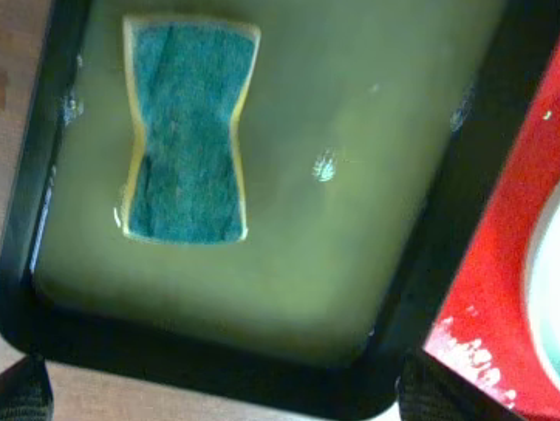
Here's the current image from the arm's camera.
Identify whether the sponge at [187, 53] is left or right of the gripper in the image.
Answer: left
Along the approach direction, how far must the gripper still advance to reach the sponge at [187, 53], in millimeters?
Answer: 130
